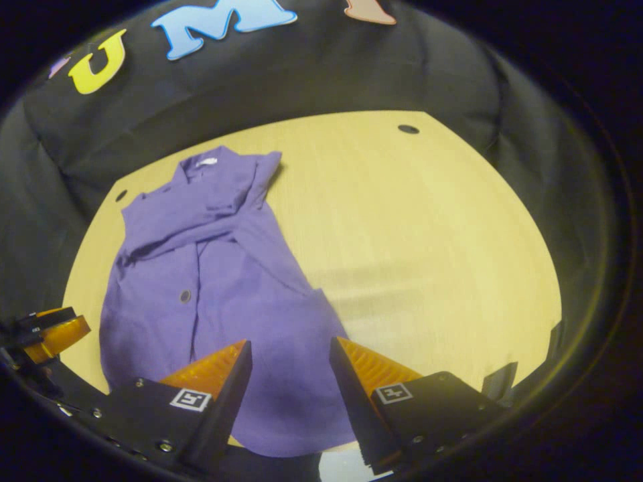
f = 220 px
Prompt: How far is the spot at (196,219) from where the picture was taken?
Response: 0.289 m

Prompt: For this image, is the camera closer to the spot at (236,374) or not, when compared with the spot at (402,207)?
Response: yes

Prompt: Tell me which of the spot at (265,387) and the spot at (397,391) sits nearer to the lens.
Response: the spot at (397,391)

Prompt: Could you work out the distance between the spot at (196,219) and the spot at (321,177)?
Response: 0.226 m

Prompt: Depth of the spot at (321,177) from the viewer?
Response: 0.366 m

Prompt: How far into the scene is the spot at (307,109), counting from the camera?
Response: 0.518 m

